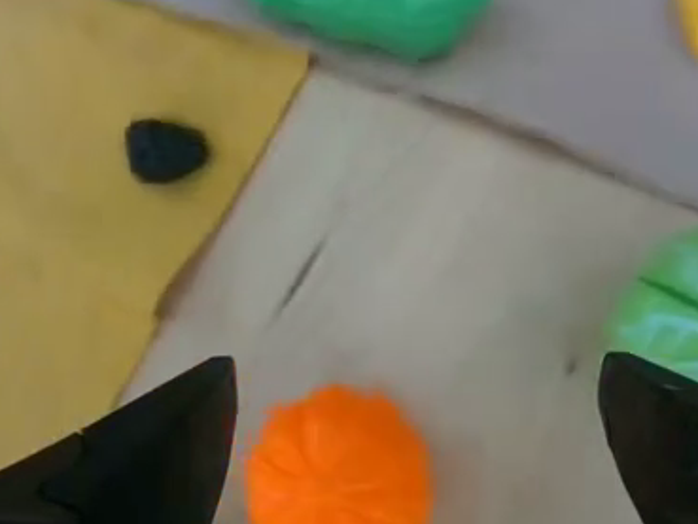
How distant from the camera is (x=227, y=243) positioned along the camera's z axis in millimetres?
208

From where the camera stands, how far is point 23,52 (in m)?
0.24

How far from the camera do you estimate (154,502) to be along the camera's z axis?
0.285 ft

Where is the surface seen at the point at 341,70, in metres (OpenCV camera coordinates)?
(-0.003, -0.065, 0.212)

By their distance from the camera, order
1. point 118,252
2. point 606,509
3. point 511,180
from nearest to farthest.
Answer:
point 606,509 → point 511,180 → point 118,252

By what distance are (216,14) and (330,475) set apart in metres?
0.17

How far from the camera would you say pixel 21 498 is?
62mm

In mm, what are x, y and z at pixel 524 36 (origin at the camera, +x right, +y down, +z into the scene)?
(57, -73, 199)

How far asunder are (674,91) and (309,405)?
144 mm

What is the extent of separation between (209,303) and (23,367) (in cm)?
7.2

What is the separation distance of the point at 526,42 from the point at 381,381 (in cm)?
11.8

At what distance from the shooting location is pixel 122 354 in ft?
0.68

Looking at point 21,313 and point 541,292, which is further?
point 21,313

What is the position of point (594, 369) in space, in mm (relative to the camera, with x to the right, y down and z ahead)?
(71, 31, 176)

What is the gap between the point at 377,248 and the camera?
0.20m

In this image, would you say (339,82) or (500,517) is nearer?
(500,517)

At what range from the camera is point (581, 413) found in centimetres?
17.5

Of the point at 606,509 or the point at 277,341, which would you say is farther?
the point at 277,341

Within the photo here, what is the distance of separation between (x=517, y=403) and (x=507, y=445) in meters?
0.01

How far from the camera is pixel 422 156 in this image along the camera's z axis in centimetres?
20.0

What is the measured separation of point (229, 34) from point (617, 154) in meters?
0.14

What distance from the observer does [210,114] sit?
218mm

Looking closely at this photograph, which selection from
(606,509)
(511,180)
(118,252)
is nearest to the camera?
(606,509)
